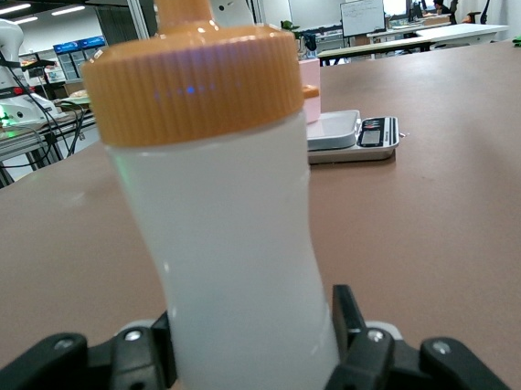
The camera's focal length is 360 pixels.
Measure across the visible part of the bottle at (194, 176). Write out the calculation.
True size ≈ 4.9 cm
Edge pixels: (122, 188), (306, 159)
Apparent size = √((306 − 122)² + (188 − 159)²) = 186 px
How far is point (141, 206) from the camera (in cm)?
8.8
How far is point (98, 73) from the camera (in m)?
0.074
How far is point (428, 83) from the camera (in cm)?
85.7
